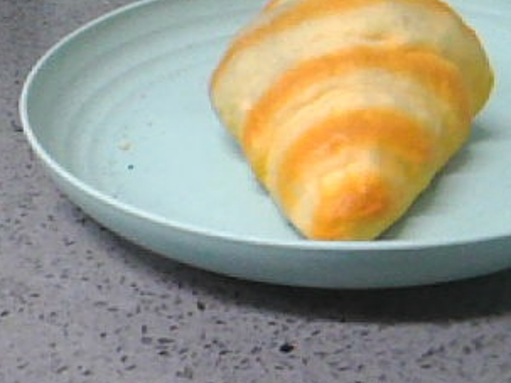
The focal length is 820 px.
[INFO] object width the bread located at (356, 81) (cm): 7.3
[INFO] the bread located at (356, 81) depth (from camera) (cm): 22.7
